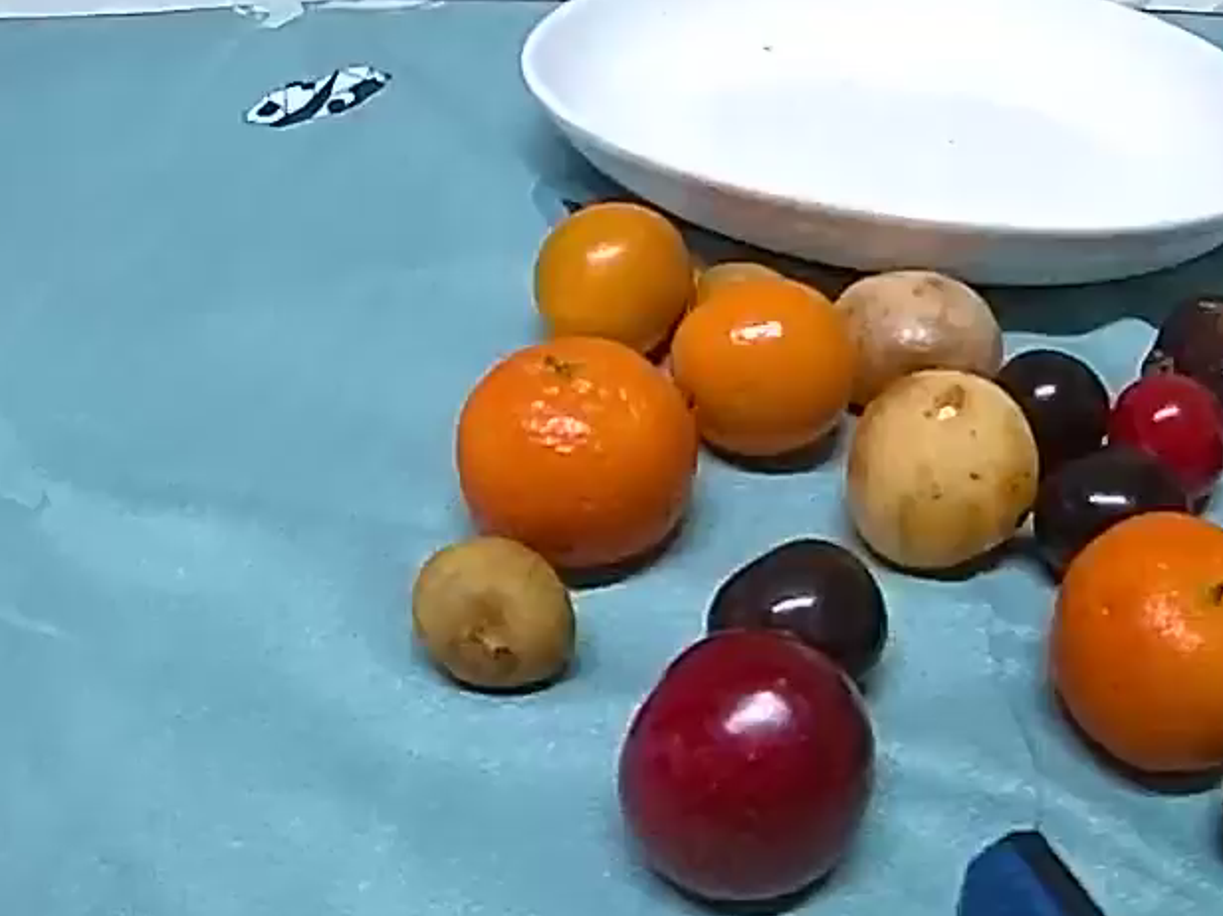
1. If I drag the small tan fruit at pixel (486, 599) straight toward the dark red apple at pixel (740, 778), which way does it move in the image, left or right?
right
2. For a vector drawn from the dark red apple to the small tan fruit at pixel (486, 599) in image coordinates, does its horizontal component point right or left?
left
